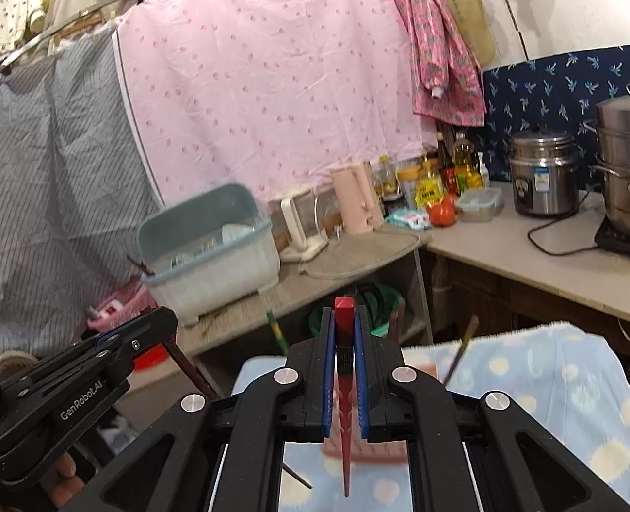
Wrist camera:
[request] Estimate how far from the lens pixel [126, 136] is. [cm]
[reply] 81.4
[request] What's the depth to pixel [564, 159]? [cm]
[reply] 63.1
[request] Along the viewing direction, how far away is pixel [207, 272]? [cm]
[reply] 77.7
